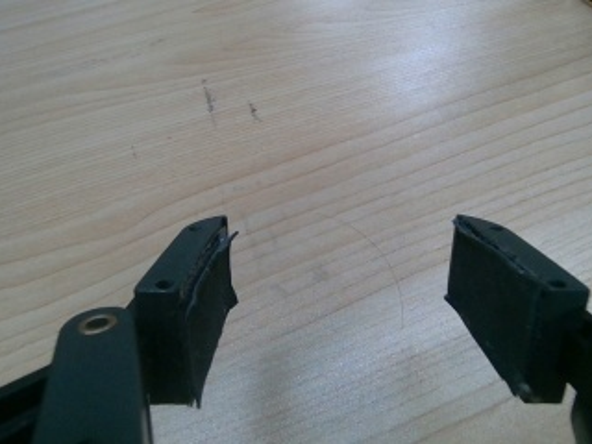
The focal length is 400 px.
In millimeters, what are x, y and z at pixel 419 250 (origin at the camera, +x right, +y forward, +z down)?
(48, 155, 11)

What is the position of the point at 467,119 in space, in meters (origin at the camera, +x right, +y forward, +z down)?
(0.082, 0.191, -0.049)

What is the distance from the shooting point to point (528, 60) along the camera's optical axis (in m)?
0.210

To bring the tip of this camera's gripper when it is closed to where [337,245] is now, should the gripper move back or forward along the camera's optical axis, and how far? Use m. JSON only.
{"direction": "forward", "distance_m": 0.047}

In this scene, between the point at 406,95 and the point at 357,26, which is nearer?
the point at 406,95

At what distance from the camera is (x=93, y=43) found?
10.37 inches

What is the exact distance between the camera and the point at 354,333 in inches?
5.47

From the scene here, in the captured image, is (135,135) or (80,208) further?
(135,135)

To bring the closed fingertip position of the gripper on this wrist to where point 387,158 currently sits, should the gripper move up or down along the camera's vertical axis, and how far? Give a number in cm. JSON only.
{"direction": "up", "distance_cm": 3.6}

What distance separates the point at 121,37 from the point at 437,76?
0.203 metres

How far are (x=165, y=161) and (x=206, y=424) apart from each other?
0.121m

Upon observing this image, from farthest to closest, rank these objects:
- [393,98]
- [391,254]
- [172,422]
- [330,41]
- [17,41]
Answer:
1. [17,41]
2. [330,41]
3. [393,98]
4. [391,254]
5. [172,422]

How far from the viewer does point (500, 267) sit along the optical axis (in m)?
0.080

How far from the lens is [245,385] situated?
0.132 metres

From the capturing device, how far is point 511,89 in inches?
7.85

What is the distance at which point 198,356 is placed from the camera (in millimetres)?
78

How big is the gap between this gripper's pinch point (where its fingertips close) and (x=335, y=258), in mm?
45

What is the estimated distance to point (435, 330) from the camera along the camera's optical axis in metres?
0.137

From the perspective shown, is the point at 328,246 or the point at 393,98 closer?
the point at 328,246

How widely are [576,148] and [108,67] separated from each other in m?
0.258

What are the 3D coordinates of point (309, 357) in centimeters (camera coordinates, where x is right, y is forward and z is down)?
(0.5, 13.6, 4.6)

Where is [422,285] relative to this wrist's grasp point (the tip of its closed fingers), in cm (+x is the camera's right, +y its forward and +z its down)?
(3.5, 3.4, 1.7)

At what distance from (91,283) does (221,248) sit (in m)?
0.096

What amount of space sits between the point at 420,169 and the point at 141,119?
0.482 feet

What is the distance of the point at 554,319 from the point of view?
0.069 metres

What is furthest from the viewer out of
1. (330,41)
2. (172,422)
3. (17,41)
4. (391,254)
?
(17,41)
